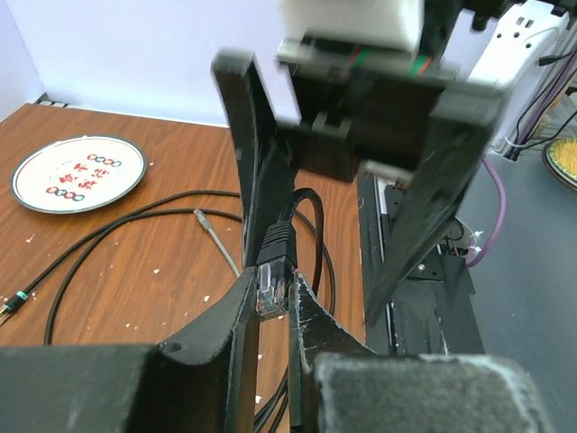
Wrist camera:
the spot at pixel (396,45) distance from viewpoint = 14.0 cm
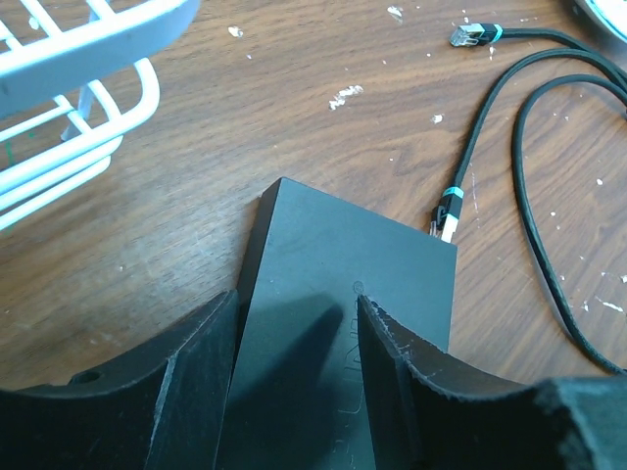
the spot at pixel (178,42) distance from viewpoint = 17.6 cm
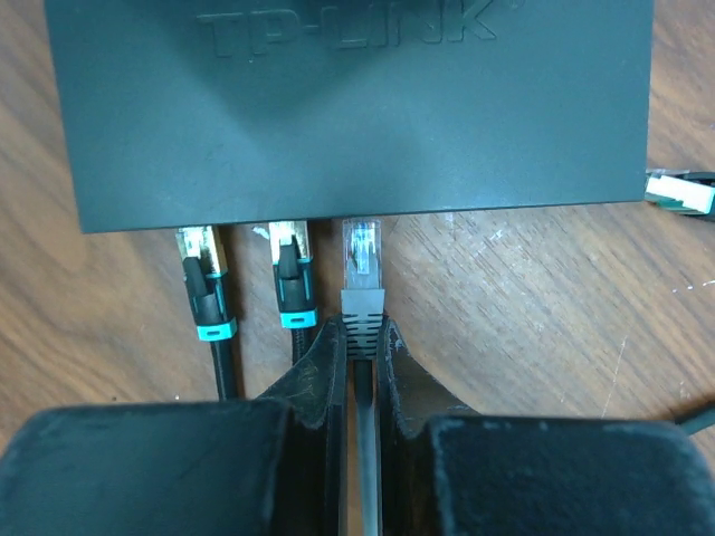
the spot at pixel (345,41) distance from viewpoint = 11.1 cm
